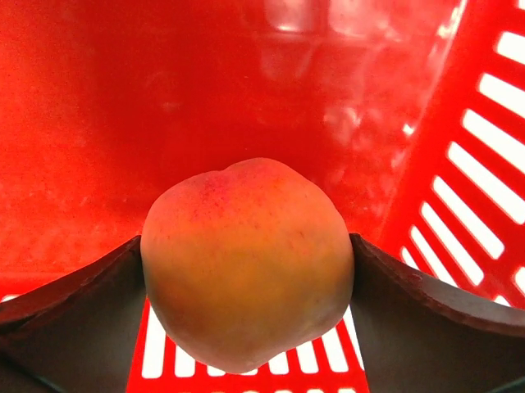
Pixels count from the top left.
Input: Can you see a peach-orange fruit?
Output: Yes
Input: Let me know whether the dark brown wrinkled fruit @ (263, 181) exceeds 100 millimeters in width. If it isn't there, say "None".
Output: None
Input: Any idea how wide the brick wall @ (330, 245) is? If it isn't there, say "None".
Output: None
